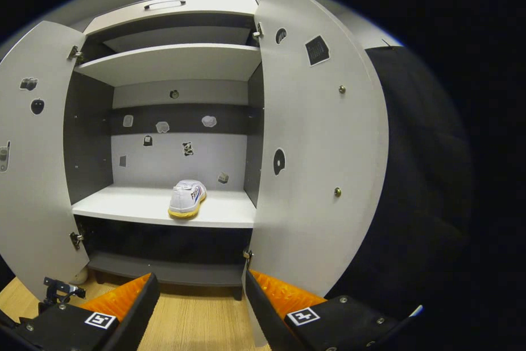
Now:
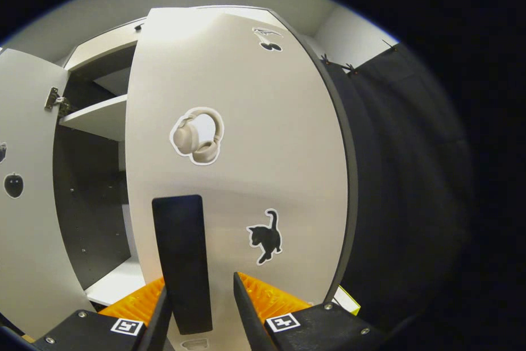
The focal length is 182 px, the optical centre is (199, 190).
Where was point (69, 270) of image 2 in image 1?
[63, 183]
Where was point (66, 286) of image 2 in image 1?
[57, 198]
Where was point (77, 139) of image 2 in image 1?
[85, 82]
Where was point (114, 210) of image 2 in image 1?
[105, 139]
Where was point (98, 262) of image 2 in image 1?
[86, 181]
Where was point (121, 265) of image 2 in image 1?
[105, 188]
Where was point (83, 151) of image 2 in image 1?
[88, 90]
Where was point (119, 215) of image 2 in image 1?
[108, 144]
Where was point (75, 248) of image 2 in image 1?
[71, 164]
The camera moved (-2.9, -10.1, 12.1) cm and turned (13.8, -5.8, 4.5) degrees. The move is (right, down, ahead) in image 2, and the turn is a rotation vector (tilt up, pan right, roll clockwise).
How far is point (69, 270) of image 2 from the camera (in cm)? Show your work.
Same point in image 1: (63, 183)
Lens distortion: too large to triangulate
Estimated depth ≈ 27.5 cm
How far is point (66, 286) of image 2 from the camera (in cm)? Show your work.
Same point in image 1: (57, 198)
Lens distortion: too large to triangulate
Estimated depth ≈ 24.9 cm
